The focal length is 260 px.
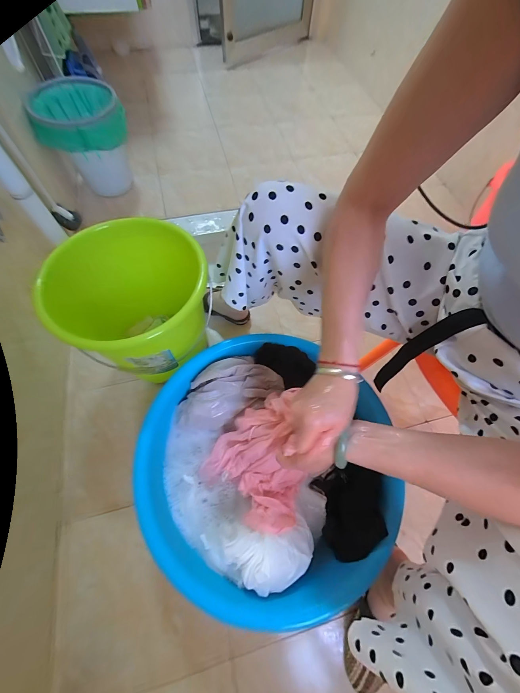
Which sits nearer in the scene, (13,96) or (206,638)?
(206,638)

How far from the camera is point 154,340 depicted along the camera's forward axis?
47.3 centimetres

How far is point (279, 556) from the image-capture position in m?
0.431

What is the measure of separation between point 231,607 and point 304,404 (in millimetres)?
351

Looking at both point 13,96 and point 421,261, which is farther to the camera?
point 13,96

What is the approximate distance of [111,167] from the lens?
92.1cm

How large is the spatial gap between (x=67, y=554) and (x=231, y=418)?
457 millimetres

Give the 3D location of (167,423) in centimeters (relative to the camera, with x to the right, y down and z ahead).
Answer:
(-19.5, 16.1, 55.4)

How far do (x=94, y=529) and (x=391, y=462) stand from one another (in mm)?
637

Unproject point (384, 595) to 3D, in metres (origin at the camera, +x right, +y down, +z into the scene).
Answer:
(0.225, 0.452, 0.478)

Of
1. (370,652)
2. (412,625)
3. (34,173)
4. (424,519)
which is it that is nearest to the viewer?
(370,652)

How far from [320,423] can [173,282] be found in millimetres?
543

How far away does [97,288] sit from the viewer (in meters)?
0.606

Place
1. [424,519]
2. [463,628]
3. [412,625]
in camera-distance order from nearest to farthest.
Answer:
[463,628] < [412,625] < [424,519]

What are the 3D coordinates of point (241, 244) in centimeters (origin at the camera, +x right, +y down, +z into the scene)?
(-3.0, -16.7, 43.4)

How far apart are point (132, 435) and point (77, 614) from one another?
34.4cm

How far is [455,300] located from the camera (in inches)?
14.43

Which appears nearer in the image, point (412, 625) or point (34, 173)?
point (412, 625)

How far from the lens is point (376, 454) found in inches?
12.42

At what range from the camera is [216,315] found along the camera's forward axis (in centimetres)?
78.3

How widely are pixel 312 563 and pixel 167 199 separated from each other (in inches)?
49.66

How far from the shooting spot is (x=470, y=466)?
0.850ft

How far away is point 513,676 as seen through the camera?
0.197 meters
